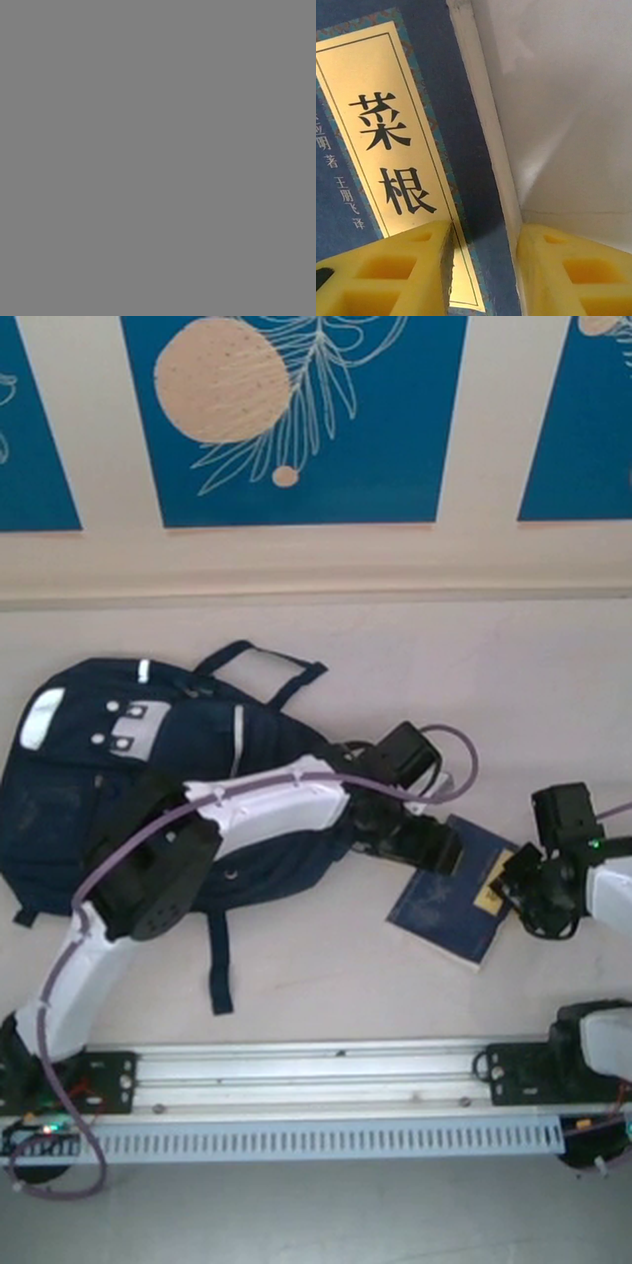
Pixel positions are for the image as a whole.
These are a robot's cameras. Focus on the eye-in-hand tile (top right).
Query: Up or down relative to the camera picture to get the arm pointing at the book at [334, 139]? Answer in JSON.
Result: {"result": "up"}
Query: Need the left-right offset of the book at [334, 139] wrt the fingertips. Give it in metres. Answer in JSON. Use signs: + is right.
Result: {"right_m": -0.044}
Query: how much further forward from the jaw tips to the book at [334, 139]
Give it in metres. Answer in JSON.
Result: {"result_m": 0.009}
